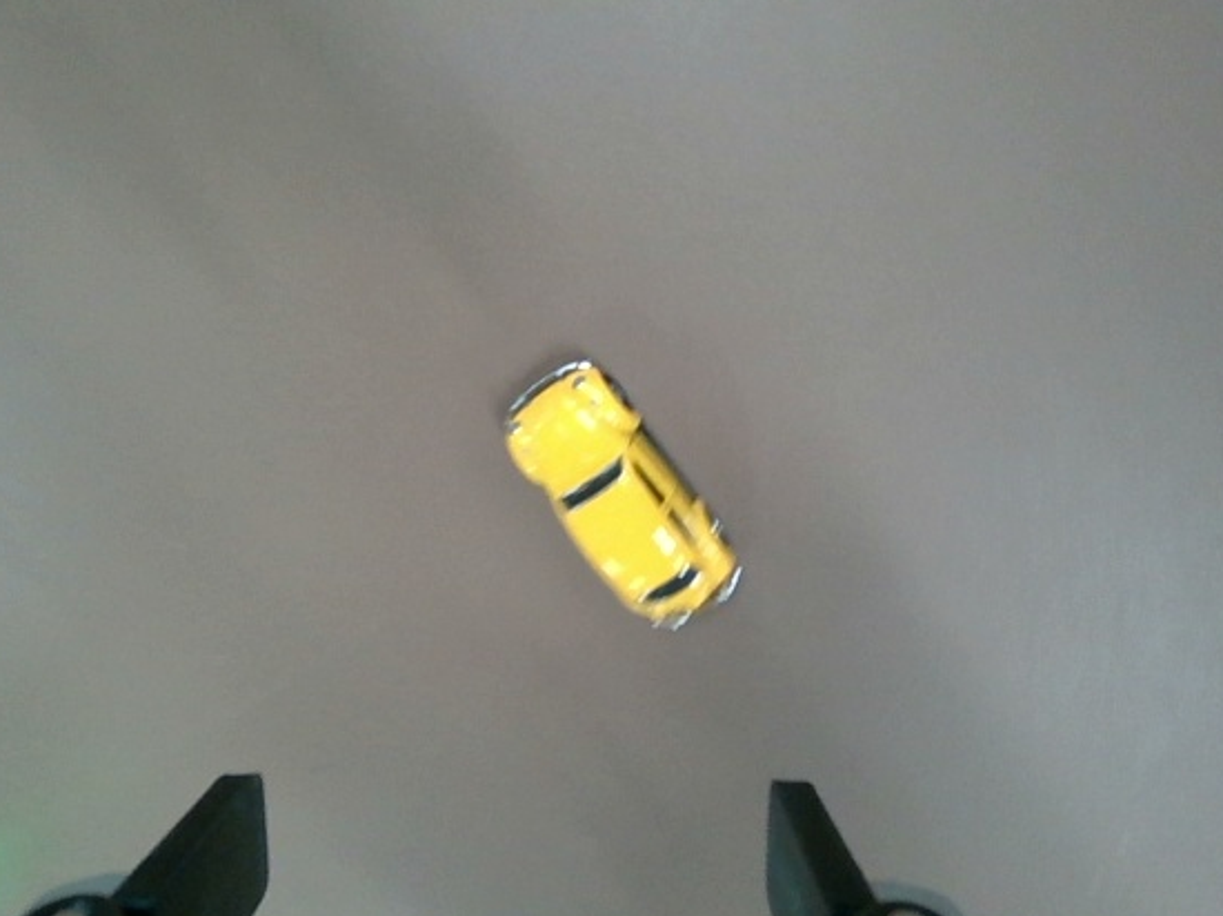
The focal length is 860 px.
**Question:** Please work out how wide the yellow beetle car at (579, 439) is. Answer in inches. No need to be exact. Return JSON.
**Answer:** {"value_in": 2}

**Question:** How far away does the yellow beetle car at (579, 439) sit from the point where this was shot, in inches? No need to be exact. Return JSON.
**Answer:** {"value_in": 12}

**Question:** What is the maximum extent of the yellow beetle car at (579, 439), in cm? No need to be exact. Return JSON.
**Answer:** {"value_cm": 11}

